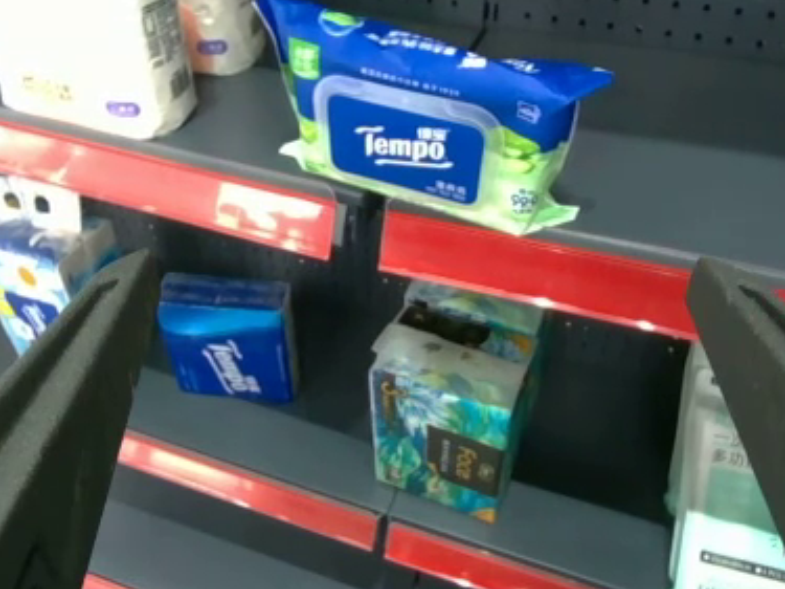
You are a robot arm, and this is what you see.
Input: Which side should I shove the blue box at 225,334 from, right or left, so it slides out of the frame across the more distant side edge?
Output: left
Input: To slide the blue box at 225,334 away from the centre of the photo, which side of it should I push, left or right?
Output: right
